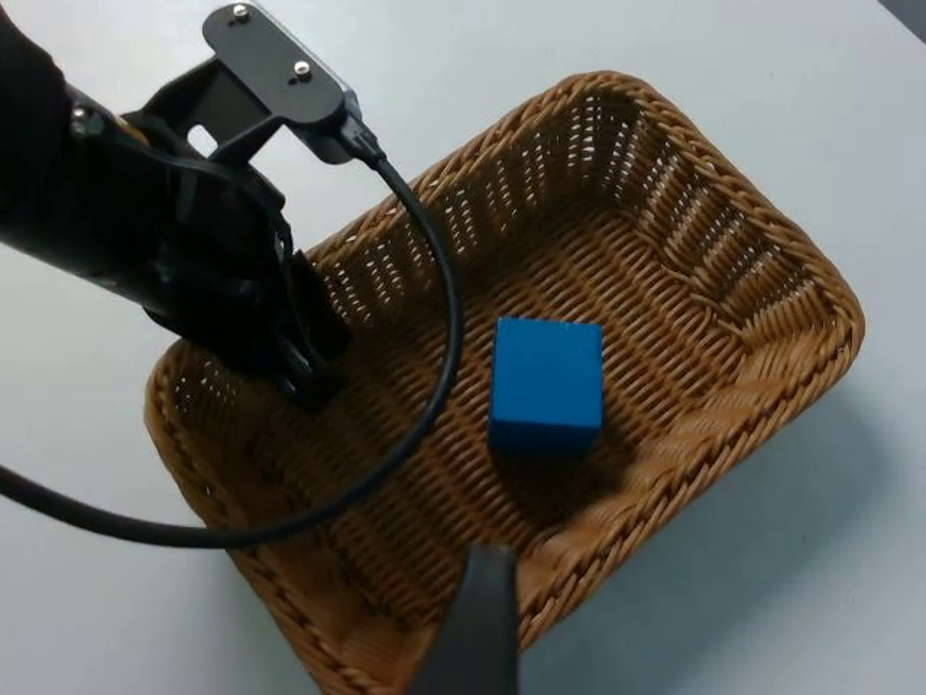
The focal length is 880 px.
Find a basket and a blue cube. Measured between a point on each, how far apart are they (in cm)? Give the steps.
Basket: at (589, 209), depth ≈ 49.5 cm
Blue cube: at (544, 413), depth ≈ 39.4 cm
Gap across the image ≈ 11.5 cm
Depth gap = 49.5 − 39.4 = 10.1 cm
Distance = √(gap across the image² + depth gap²) = √(11.5² + 10.1²) = 15.3 cm
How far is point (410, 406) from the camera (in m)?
0.45
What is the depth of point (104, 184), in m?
0.28
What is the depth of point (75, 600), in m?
0.42
